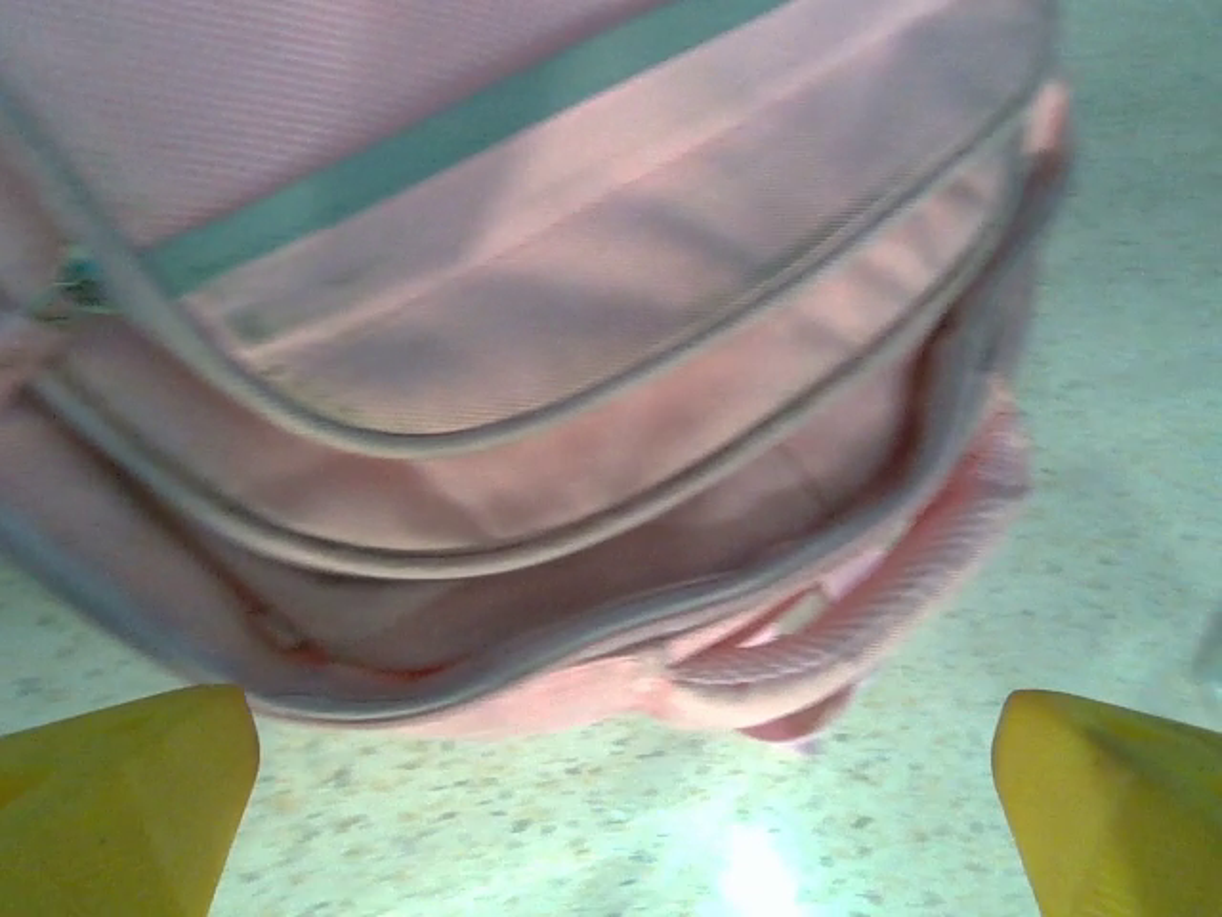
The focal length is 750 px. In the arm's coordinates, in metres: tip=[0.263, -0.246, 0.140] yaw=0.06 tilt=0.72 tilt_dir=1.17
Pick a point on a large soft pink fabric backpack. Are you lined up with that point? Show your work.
Large soft pink fabric backpack: at (510, 367)
Going straight down, the gripper lands at: (509, 672)
Offset right in the picture ≈ -0.007 m
Offset up in the picture ≈ 0.057 m
Picture right, in the arm's axes = (cos(yaw), sin(yaw)) = (cos(0.06), sin(0.06)) = (0.998, 0.060)
Picture up, in the arm's axes = (-sin(yaw), cos(yaw)) = (-0.060, 0.998)
Move = offset right × picture right + offset up × picture up = -0.007 × (0.998, 0.060) + 0.057 × (-0.060, 0.998) = (-0.010, 0.056) m
New position = tip + move = (0.263, -0.246) + (-0.010, 0.056) = (0.253, -0.190) m
Distance to move = √((-0.010)² + 0.056²) = 0.057 m
Lined up (within 0.02 m)? 0.057 ≥ 0.02, so no
